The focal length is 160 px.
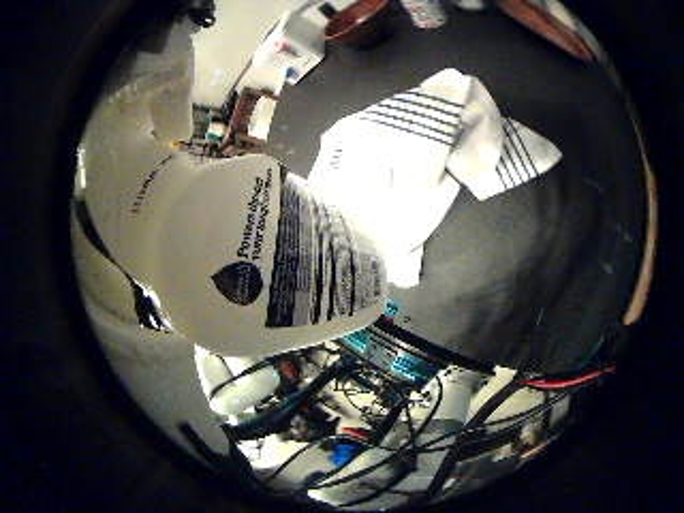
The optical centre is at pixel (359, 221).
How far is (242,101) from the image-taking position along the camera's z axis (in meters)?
0.830

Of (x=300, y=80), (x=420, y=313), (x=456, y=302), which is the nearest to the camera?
(x=456, y=302)

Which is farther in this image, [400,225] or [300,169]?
[300,169]

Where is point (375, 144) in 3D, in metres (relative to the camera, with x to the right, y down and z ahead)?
(0.017, -0.110, 0.231)

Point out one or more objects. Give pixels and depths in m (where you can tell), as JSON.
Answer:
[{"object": "white spray bottle", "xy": [246, 257]}, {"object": "striped white cloth", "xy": [428, 172], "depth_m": 0.201}, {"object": "dark worktop", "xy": [535, 278]}]

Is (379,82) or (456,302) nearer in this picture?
(456,302)

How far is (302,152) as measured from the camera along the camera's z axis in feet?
1.307

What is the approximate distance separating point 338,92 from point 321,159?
0.177 m

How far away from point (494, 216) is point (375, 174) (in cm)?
18.9

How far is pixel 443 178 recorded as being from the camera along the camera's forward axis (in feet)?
0.659

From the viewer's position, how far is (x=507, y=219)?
166 millimetres

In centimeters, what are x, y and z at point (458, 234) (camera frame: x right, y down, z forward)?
(13.2, 2.4, 20.4)

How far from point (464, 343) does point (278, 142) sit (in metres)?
0.716

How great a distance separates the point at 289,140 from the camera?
0.441 metres

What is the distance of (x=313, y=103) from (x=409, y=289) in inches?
19.99

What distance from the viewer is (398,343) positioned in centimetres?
33.7

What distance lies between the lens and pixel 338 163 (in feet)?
0.989

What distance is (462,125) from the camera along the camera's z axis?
14.5 cm
